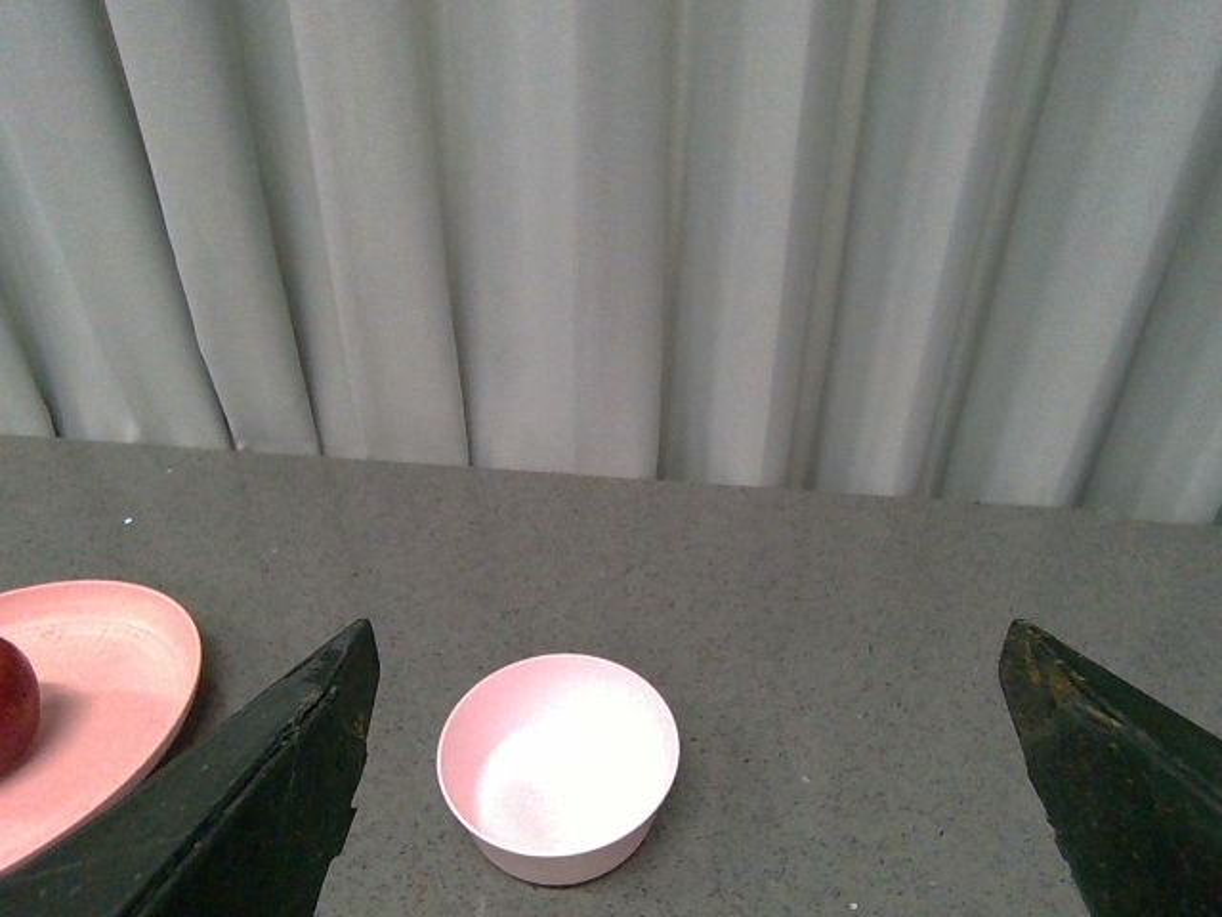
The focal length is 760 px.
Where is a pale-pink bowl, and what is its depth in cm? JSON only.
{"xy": [558, 753], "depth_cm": 43.9}
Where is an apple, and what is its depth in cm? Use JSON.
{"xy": [20, 682], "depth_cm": 41.9}
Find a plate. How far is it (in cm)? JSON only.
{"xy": [111, 648], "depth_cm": 50.6}
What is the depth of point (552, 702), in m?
0.449
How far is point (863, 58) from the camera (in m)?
0.542
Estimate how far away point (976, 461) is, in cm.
70.7
